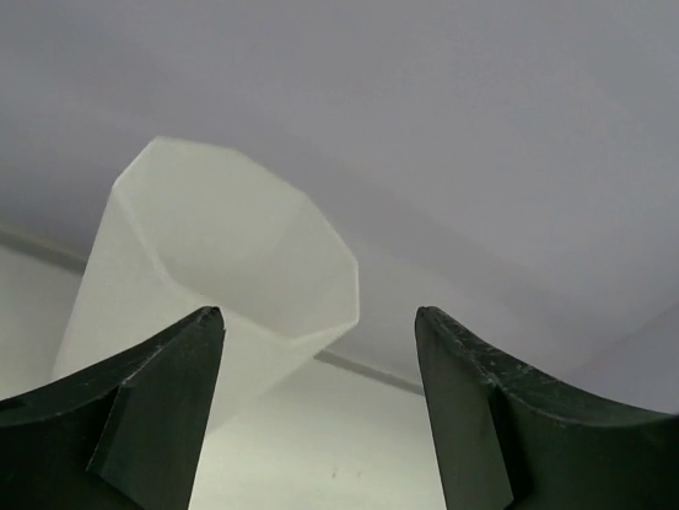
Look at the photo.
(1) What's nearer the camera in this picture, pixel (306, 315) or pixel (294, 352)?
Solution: pixel (294, 352)
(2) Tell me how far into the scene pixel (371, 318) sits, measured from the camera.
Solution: 79.4 cm
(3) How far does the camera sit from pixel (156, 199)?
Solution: 42.2 cm
